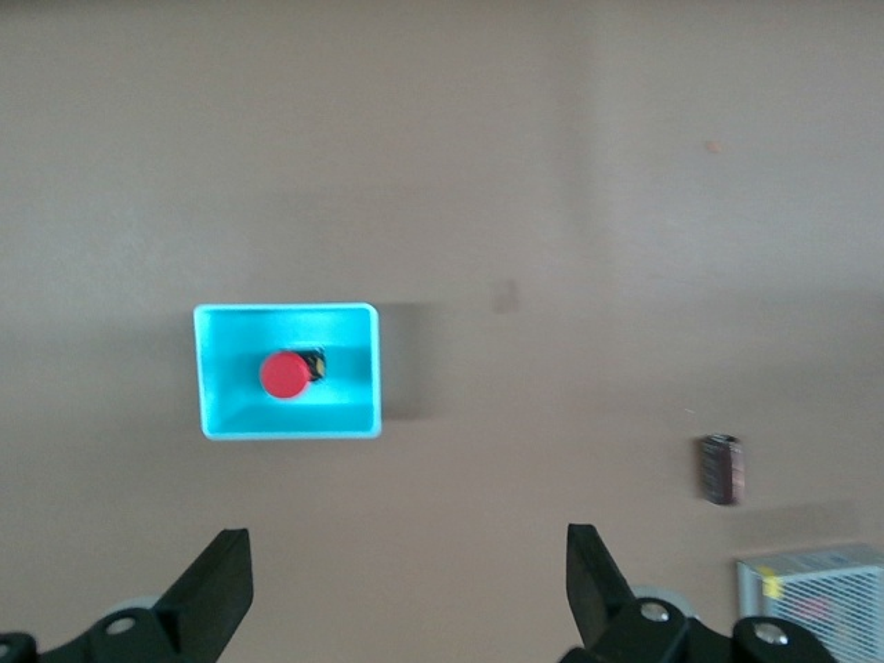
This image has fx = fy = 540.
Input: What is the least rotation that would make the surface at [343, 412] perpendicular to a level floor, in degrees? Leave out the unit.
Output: 8
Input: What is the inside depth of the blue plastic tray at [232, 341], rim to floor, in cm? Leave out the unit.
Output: 6.8
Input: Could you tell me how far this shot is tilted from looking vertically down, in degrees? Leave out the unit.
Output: 6
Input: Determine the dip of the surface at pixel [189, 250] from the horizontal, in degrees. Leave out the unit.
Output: 0
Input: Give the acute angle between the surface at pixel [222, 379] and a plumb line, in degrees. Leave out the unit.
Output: 5
